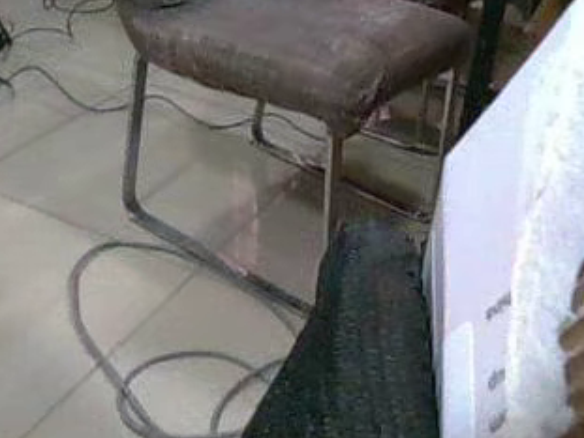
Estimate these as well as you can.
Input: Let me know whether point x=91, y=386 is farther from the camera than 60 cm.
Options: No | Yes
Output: Yes
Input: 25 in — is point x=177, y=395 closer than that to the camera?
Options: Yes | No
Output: No
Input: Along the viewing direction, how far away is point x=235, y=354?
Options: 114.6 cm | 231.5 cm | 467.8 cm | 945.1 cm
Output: 114.6 cm
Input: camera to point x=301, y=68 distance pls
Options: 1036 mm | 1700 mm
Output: 1036 mm
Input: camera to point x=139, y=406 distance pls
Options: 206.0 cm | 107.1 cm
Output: 107.1 cm
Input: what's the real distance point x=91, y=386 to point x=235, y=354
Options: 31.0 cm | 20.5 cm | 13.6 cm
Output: 20.5 cm
